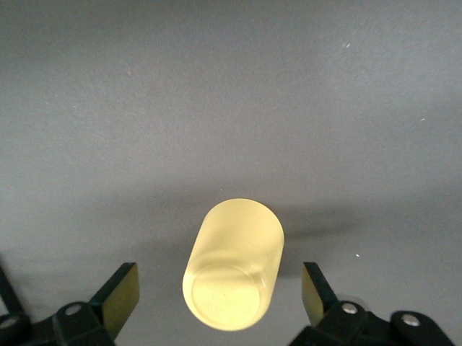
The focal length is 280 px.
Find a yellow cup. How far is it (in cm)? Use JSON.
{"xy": [234, 259], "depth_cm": 16.6}
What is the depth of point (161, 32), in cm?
22.4
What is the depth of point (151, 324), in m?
0.283
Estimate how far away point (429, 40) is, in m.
0.203
